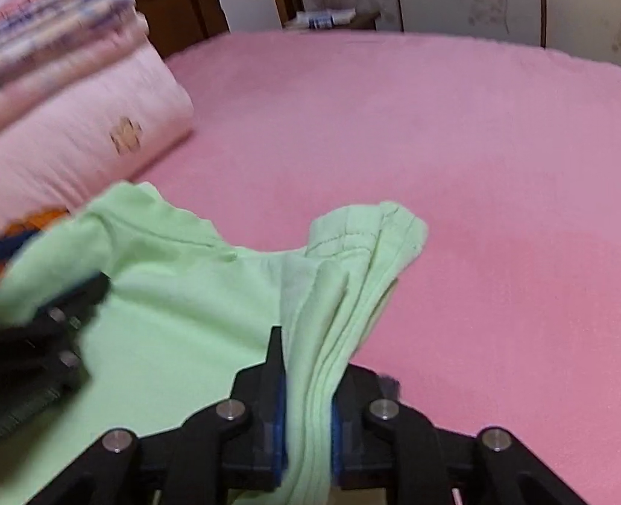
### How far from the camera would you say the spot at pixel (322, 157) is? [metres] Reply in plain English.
The distance from the camera to the spot at pixel (322, 157) is 0.571m.

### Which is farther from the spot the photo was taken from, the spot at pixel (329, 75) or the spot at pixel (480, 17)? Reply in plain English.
Of the spot at pixel (329, 75) and the spot at pixel (480, 17), the camera is farther from the spot at pixel (480, 17).

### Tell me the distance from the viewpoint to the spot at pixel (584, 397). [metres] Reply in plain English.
The camera's distance to the spot at pixel (584, 397) comes out to 0.239m.

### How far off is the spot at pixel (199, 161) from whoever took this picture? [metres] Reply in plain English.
The spot at pixel (199, 161) sits 0.651m from the camera.

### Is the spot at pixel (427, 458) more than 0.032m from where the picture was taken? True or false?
True.

